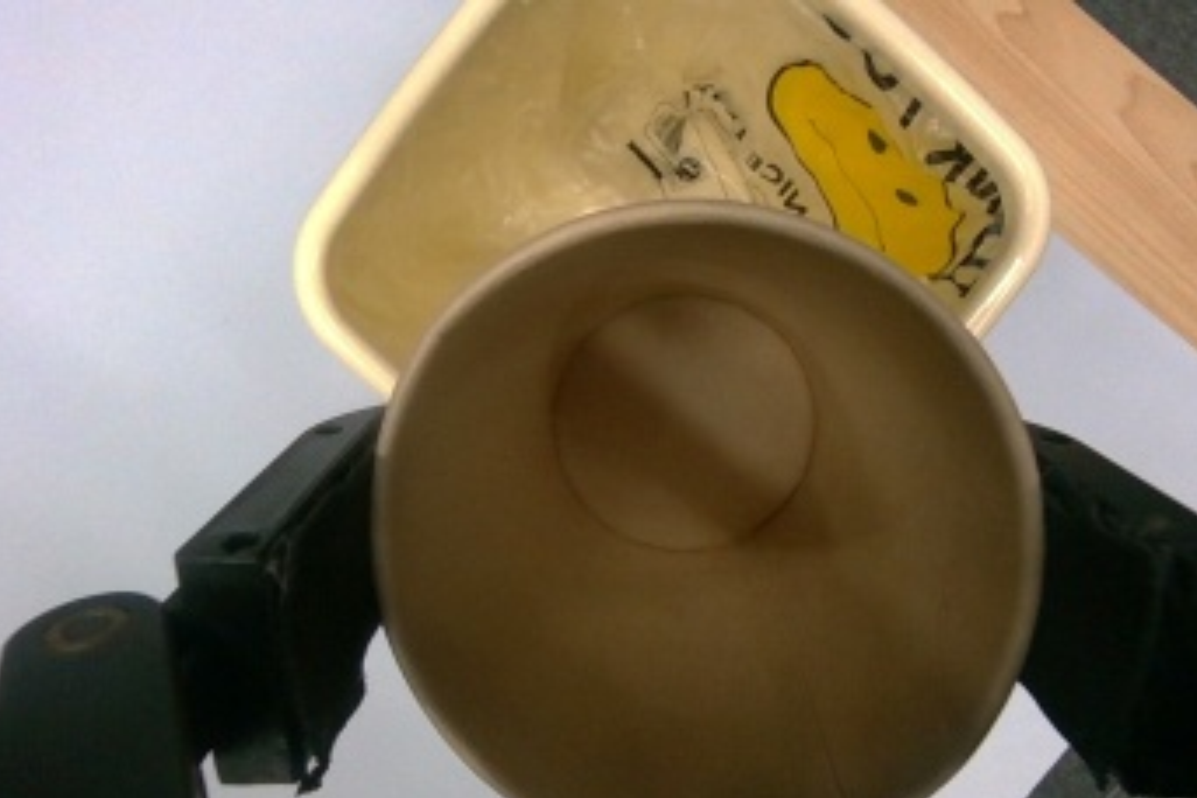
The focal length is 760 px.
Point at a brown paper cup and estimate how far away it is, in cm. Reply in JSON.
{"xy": [708, 526], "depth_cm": 16.3}
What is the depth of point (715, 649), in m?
0.121
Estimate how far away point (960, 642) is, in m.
0.084
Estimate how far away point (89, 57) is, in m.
0.327
